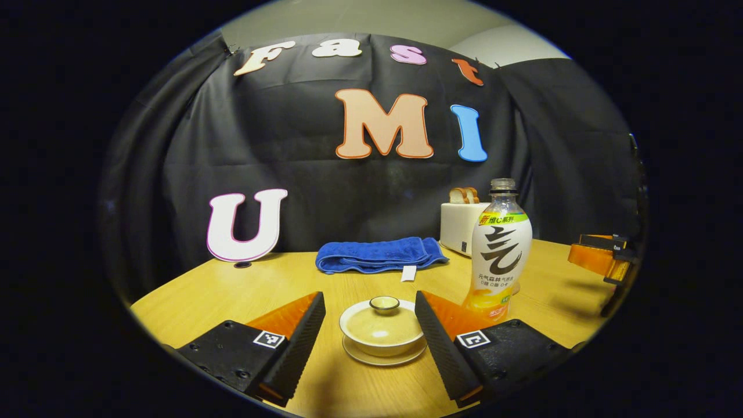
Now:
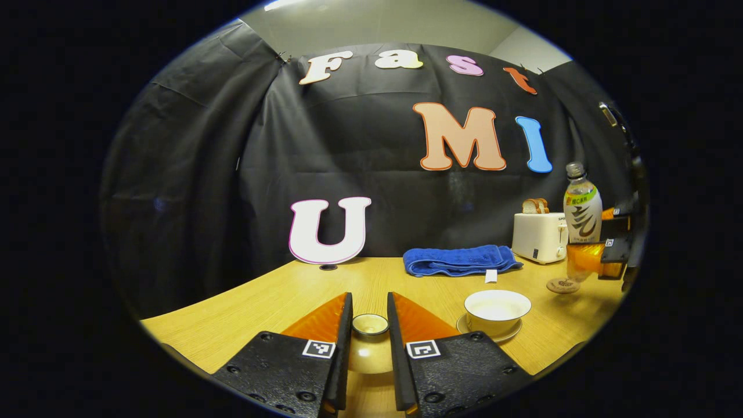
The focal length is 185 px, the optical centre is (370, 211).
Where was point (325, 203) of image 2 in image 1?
[241, 197]
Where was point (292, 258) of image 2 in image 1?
[210, 256]
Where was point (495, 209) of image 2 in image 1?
[419, 199]
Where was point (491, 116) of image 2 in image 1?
[422, 103]
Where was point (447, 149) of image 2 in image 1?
[367, 136]
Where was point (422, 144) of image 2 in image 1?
[340, 131]
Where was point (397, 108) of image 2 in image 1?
[320, 96]
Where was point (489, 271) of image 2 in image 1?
[406, 268]
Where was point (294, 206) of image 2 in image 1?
[212, 202]
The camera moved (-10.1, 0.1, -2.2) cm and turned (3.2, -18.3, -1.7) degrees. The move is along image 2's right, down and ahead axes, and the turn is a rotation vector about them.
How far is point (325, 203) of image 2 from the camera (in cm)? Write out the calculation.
Same point in image 1: (241, 197)
Lens distortion: too large to triangulate
Depth by eye ~ 74.3 cm
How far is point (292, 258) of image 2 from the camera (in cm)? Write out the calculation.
Same point in image 1: (210, 256)
Lens distortion: too large to triangulate
Depth by eye ~ 67.3 cm
